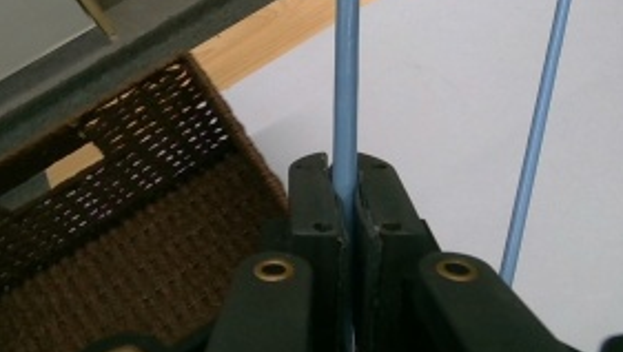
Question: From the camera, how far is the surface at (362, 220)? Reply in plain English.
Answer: Seen from the camera, the surface at (362, 220) lies at a depth of 8.6cm.

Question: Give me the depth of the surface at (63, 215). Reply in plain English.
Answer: The distance between the lens and the surface at (63, 215) is 37.0cm.

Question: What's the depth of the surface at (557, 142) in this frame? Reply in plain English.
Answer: The surface at (557, 142) is at a depth of 36.7cm.

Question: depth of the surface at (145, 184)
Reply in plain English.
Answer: From the viewpoint of this photo, the surface at (145, 184) is 39.4cm away.

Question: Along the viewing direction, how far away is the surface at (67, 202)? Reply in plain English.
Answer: The camera is separated from the surface at (67, 202) by 36.3cm.

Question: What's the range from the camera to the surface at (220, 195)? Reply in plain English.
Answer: The photo places the surface at (220, 195) at a depth of 39.6cm.

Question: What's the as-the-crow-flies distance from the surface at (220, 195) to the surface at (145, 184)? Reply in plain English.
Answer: Between the surface at (220, 195) and the surface at (145, 184), the distance is 6.4cm.

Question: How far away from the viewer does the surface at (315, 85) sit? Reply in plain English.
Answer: The range from the camera to the surface at (315, 85) is 43.5cm.

